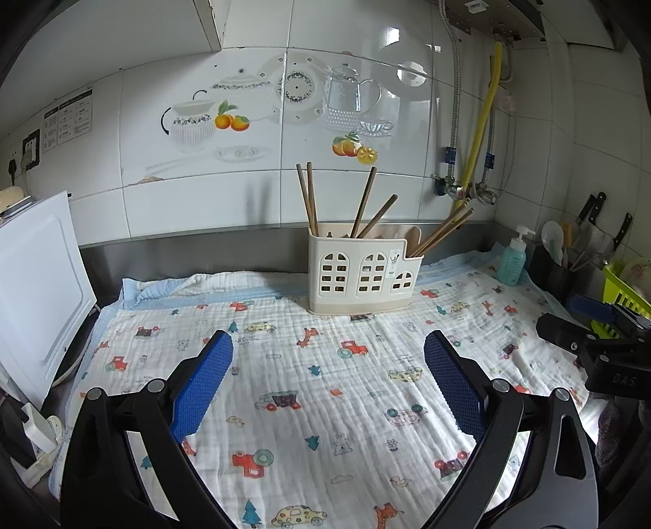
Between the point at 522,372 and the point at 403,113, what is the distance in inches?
21.59

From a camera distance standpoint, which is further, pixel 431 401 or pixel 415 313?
pixel 415 313

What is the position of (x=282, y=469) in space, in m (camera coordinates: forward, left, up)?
(0.186, 0.046, -0.208)

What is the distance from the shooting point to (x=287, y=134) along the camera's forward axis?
416mm

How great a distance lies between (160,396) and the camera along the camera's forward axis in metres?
0.060

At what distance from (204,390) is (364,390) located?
0.254m

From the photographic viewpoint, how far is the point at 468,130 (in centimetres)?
51.1

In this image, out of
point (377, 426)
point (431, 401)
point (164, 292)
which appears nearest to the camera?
point (377, 426)

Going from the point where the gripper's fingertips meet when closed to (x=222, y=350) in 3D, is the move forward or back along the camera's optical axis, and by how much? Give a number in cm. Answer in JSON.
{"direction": "back", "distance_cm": 2.8}

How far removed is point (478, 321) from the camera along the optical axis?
41.1 cm

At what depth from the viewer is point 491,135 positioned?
0.489 meters

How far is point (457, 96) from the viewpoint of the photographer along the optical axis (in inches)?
16.31

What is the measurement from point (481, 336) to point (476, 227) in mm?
381

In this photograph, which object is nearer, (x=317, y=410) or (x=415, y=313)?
(x=317, y=410)

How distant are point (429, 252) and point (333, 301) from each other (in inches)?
13.09

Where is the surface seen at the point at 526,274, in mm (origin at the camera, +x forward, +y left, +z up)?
(522, -534, -30)

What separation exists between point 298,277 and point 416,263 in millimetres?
234

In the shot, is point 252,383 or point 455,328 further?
point 455,328

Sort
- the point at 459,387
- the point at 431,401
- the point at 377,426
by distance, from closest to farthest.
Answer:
the point at 459,387
the point at 377,426
the point at 431,401

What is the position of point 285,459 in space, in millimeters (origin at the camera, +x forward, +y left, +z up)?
(197, 44, -202)

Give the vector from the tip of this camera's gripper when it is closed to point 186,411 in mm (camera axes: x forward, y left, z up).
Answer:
(-66, 48, -16)

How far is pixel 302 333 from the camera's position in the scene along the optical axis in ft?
1.241

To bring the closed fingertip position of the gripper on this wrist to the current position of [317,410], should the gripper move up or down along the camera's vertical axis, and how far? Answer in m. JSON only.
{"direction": "down", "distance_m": 0.138}

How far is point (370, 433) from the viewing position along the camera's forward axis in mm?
231

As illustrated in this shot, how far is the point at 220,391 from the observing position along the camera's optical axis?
0.264 metres

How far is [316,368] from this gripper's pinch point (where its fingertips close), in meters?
0.215

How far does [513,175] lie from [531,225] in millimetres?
159
